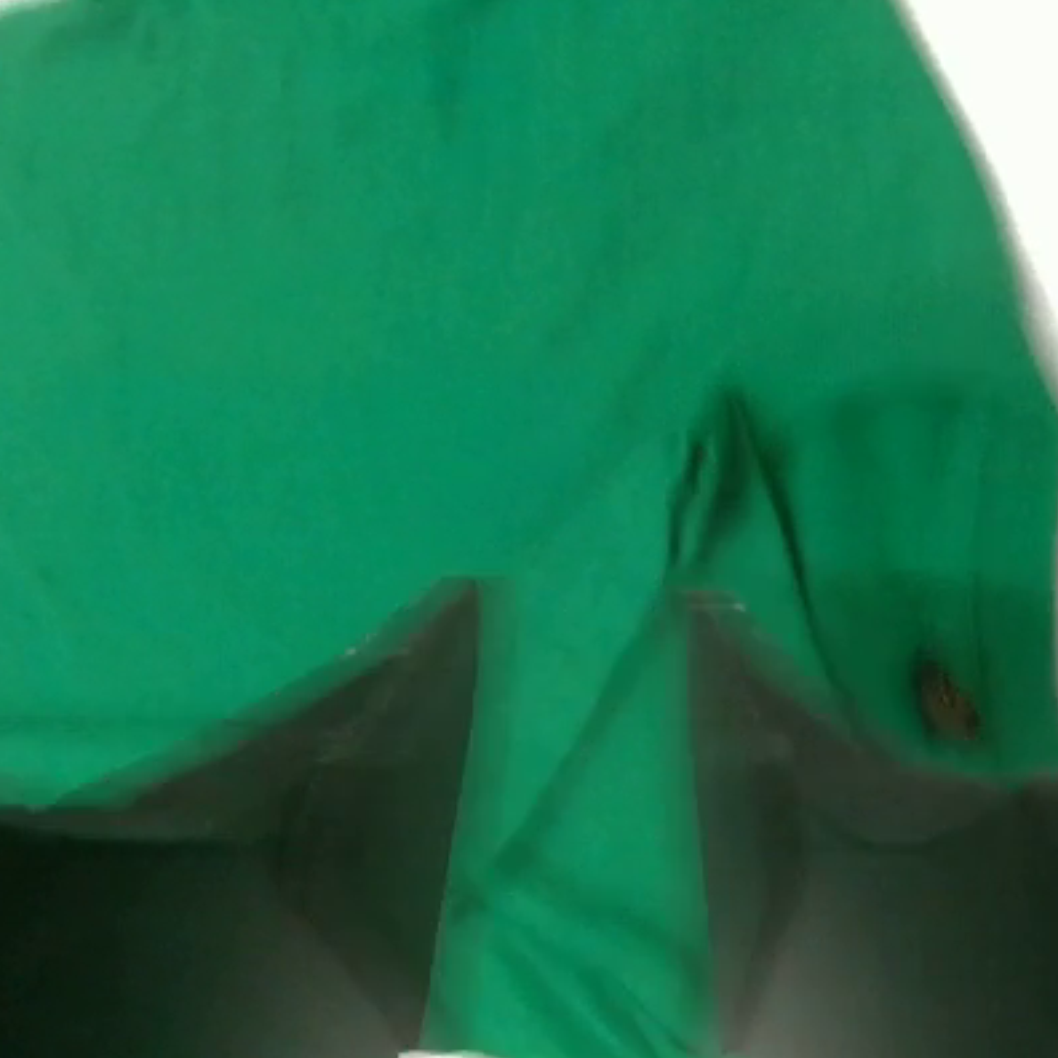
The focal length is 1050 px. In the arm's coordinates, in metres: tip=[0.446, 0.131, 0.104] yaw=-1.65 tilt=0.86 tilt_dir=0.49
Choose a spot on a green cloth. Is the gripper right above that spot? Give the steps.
Green cloth: at (500, 215)
Spot straight below the gripper: (821, 506)
Error right in the picture ≈ -0.083 m
Error up in the picture ≈ 0.064 m
Picture right, in the arm's axes = (cos(yaw), sin(yaw)) = (cos(-1.65), sin(-1.65)) = (-0.079, -0.997)
Picture up, in the arm's axes = (-sin(yaw), cos(yaw)) = (0.997, -0.079)
Move = error right * picture right + error up * picture up = -0.083 * (-0.079, -0.997) + 0.064 * (0.997, -0.079) = (0.070, 0.078) m
New position = tip + move = (0.446, 0.131) + (0.070, 0.078) = (0.516, 0.209) m
Distance to move = sqrt(0.070^2 + 0.078^2) = 0.105 m
Lined up (within 0.02 m)? 0.105 >= 0.02, so no
